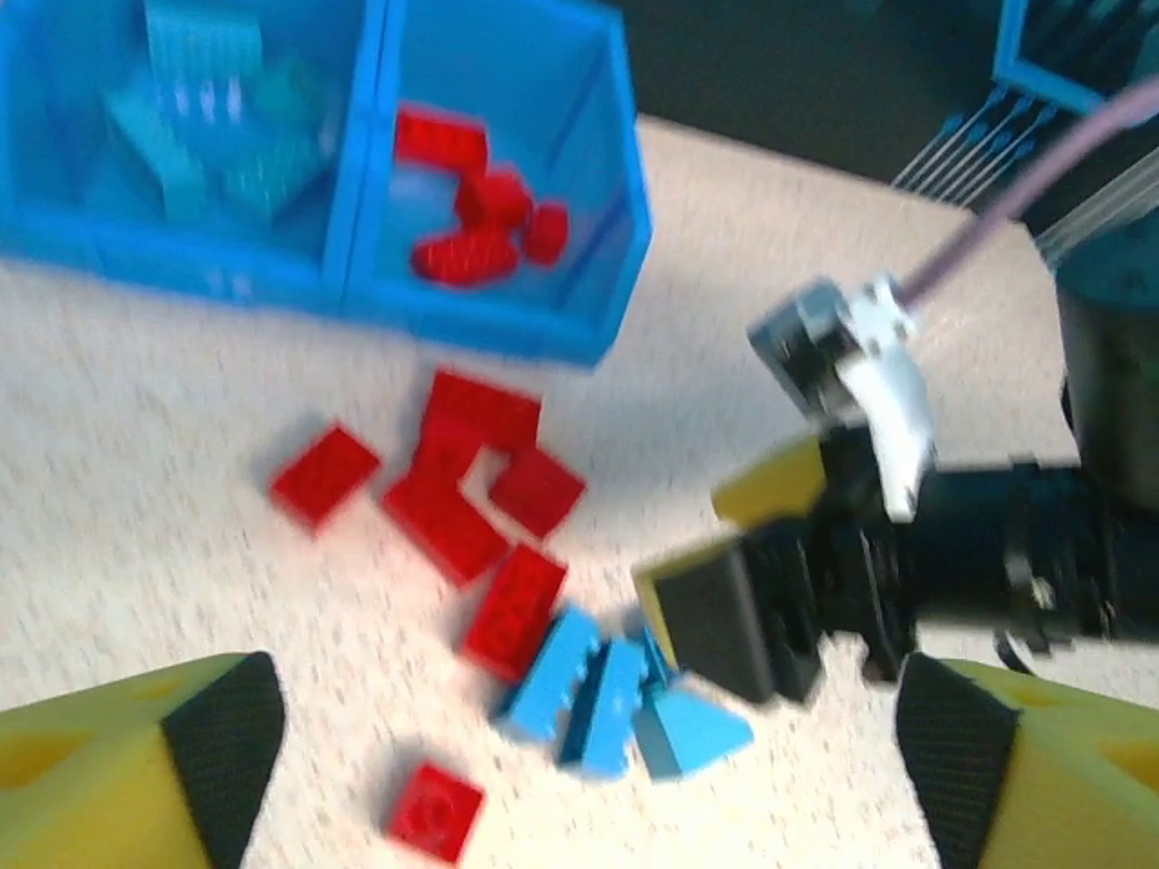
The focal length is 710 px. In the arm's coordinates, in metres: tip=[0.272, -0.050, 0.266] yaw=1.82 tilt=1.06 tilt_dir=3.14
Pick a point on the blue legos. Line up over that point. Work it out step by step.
Blue legos: pixel (607, 697)
Going straight down, the gripper lands at: (337, 797)
Gap right in the picture ~ 0.113 m
Gap up in the picture ~ 0.046 m
Picture right, in the arm's axes = (cos(yaw), sin(yaw)) = (cos(1.82), sin(1.82)) = (-0.247, 0.969)
Picture up, in the arm's axes = (-sin(yaw), cos(yaw)) = (-0.969, -0.247)
Move = gap right * picture right + gap up * picture up = 0.113 * (-0.247, 0.969) + 0.046 * (-0.969, -0.247) = (-0.072, 0.098) m
New position = tip + move = (0.272, -0.050) + (-0.072, 0.098) = (0.200, 0.048) m
Distance to move = sqrt((-0.072)**2 + 0.098**2) = 0.122 m
Already lined up (within 0.02 m)? 0.122 >= 0.02, so no
